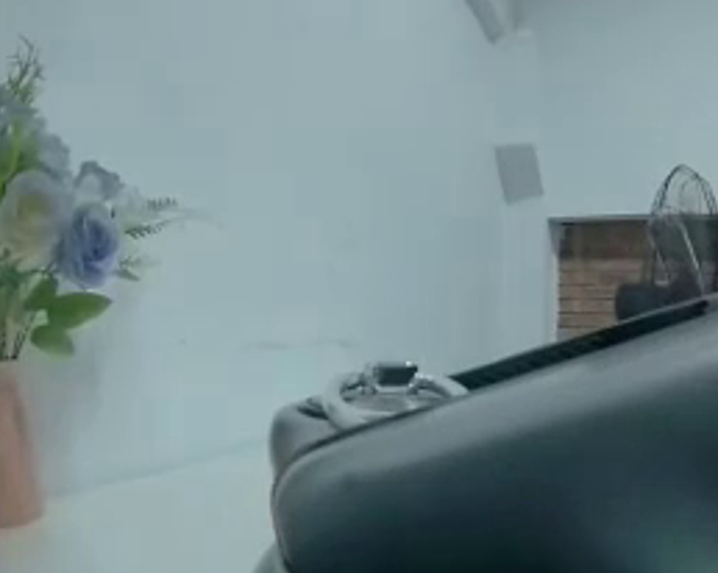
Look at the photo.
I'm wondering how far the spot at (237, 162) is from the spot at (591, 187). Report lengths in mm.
1366
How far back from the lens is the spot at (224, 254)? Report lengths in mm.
501
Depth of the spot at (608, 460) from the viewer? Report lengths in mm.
31
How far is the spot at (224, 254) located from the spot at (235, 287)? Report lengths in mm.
43
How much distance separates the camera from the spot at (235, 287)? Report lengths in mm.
512
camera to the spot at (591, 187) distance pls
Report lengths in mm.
1449
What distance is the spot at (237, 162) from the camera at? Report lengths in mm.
529
